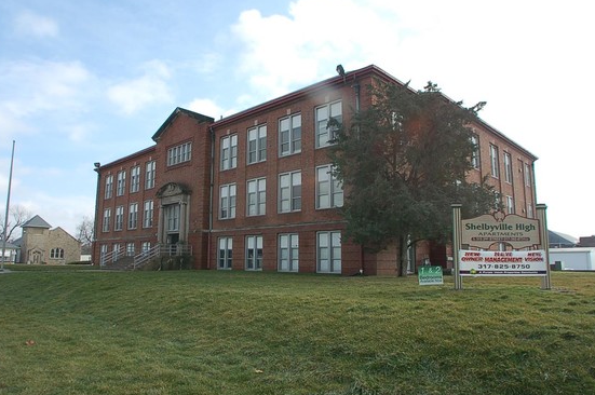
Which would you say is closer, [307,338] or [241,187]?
[307,338]

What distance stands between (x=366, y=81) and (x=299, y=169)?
6520 mm

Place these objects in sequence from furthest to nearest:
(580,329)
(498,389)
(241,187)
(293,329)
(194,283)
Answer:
(241,187) → (194,283) → (293,329) → (580,329) → (498,389)

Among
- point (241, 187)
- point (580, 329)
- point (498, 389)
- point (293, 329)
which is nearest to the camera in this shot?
point (498, 389)

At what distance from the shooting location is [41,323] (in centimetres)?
1309

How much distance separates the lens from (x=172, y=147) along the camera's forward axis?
130 ft

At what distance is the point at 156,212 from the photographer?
43.0 metres

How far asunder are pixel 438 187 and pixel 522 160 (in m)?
29.6

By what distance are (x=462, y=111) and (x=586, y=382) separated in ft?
49.4

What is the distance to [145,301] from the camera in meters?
14.1

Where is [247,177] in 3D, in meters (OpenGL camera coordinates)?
(-3.23, 1.30, -32.30)

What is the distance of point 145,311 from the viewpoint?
1298cm

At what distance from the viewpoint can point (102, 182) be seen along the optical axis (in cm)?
5470

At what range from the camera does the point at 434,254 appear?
29463 millimetres

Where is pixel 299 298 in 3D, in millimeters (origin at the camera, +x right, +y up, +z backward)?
(47, -2316, -11489)

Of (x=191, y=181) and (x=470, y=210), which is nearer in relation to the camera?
(x=470, y=210)

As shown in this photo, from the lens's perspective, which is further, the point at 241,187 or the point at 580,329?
the point at 241,187

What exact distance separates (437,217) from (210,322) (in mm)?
10335

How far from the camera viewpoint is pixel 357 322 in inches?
345

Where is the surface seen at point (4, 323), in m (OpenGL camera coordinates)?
(-7.86, -3.38, -13.29)

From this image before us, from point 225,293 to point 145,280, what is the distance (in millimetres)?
8114

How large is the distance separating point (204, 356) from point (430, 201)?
12466mm

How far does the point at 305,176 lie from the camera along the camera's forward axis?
92.2 feet
